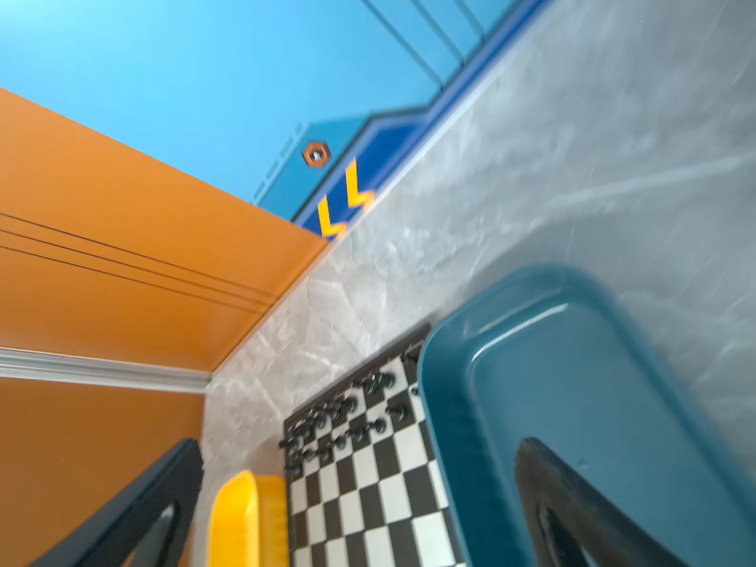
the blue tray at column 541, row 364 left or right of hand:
right
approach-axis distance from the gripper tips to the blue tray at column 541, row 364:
15 cm
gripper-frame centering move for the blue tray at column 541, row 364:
16 cm right / 11 cm down
